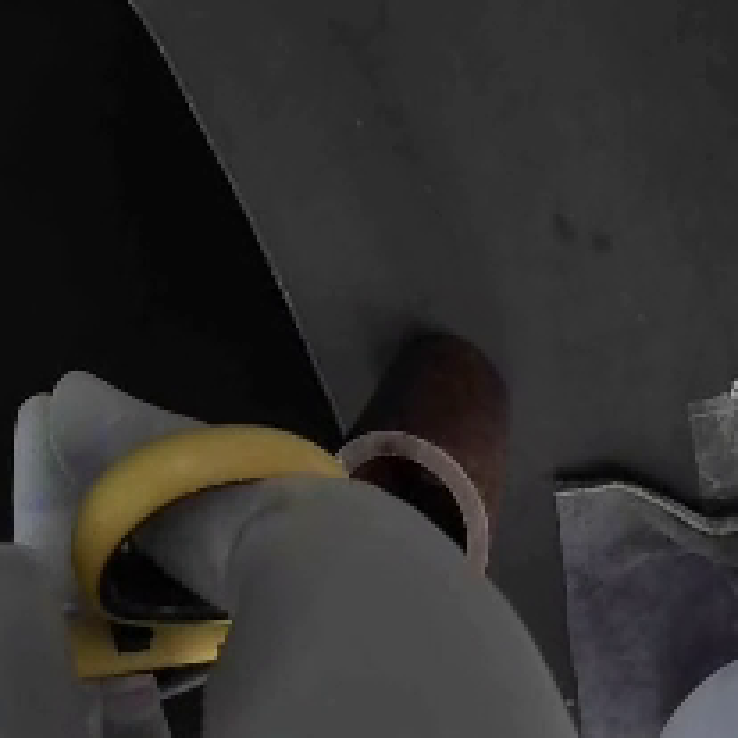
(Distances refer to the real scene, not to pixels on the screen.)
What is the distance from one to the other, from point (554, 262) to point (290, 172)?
161 mm

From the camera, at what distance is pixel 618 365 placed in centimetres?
27.7

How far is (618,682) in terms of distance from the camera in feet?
1.077

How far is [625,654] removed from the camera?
1.049 ft

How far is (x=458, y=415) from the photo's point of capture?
0.237 meters

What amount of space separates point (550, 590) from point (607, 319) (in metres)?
0.160

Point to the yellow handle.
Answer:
[194,479]

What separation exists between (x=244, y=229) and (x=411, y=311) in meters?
0.122

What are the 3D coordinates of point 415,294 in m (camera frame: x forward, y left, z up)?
(0.308, -0.029, 0.037)

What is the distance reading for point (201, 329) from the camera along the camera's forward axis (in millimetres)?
303

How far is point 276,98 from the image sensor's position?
0.963 feet

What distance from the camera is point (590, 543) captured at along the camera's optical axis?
0.310 m

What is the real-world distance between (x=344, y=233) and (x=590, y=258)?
143 mm

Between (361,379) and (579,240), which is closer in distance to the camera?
(579,240)

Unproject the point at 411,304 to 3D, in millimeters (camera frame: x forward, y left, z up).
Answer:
(311, -27, 32)

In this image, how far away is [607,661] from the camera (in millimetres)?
328
